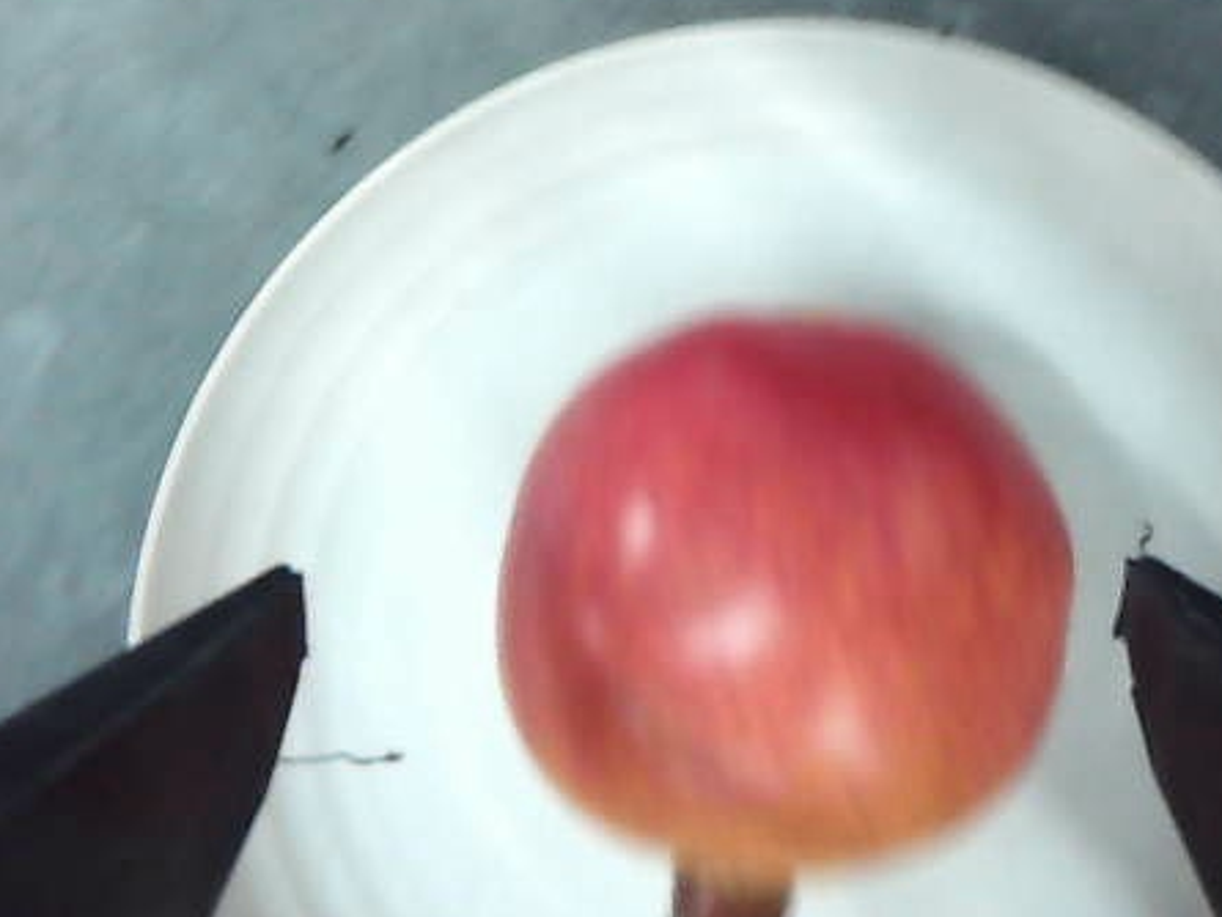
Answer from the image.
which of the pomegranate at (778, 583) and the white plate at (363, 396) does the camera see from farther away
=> The white plate.
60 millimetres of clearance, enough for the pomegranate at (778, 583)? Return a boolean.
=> false
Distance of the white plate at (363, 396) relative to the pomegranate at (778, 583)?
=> 104 millimetres
